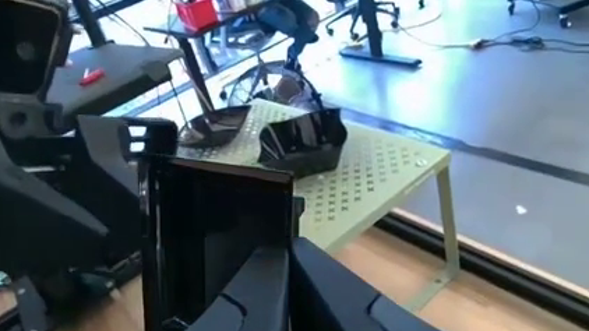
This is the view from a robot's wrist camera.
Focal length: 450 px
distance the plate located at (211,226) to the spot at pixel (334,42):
155 inches
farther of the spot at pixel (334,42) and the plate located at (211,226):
the spot at pixel (334,42)
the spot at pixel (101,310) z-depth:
23 inches
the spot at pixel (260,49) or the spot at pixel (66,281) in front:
the spot at pixel (66,281)
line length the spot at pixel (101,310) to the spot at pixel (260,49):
102 inches
